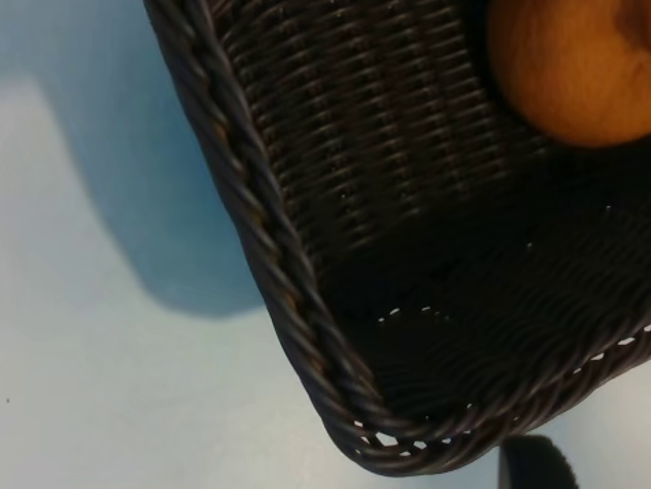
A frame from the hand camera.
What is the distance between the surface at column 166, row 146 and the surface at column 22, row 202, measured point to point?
Approximately 3.9 centimeters.

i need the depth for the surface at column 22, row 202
Approximately 18.2 centimeters.

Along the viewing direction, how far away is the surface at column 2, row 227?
Approximately 18.1 centimeters.

